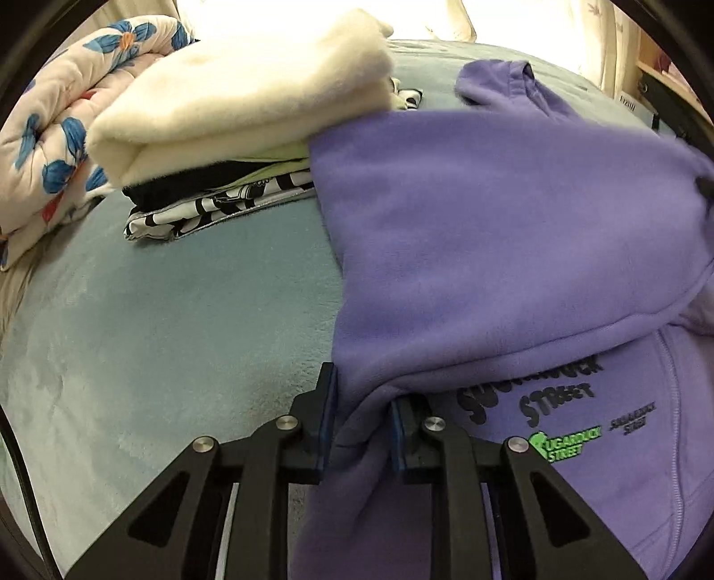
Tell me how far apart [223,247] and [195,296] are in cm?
4.5

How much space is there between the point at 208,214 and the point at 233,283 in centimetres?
9.5

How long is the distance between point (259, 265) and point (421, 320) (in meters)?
0.119

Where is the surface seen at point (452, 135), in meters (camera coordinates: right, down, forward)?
(0.061, -0.106, 0.143)

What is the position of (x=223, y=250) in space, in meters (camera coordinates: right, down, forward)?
(-0.102, -0.040, 0.191)

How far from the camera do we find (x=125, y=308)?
0.173 metres

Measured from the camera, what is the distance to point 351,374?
0.345 feet

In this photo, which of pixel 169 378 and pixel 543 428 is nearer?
pixel 543 428

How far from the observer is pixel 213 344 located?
0.148 metres

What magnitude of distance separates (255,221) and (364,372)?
16.2cm

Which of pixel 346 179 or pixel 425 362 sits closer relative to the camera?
pixel 425 362

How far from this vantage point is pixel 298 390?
0.128 meters

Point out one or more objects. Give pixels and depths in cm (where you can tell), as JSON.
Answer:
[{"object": "cream fleece", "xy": [231, 102], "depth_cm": 13.4}, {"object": "grey-blue bed cover", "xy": [156, 321], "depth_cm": 16.3}, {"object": "floral quilt", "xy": [57, 116]}, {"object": "purple fleece hoodie", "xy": [490, 232], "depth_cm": 12.4}]

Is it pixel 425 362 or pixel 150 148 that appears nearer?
pixel 425 362

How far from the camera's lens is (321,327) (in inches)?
5.67

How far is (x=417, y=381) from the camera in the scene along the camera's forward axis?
9.5 centimetres

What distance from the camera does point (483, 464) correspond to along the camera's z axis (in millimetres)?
62

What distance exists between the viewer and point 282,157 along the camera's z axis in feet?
0.615
